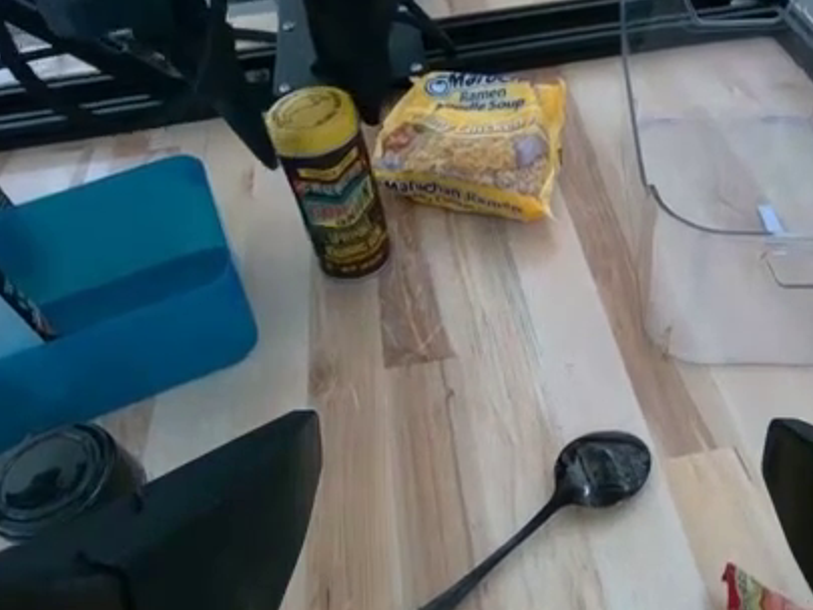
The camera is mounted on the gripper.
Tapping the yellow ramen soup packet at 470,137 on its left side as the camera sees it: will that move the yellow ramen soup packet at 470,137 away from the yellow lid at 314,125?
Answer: yes
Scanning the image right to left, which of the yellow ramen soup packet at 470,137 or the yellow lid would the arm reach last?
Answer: the yellow lid
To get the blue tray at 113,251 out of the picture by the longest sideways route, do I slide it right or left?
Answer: right
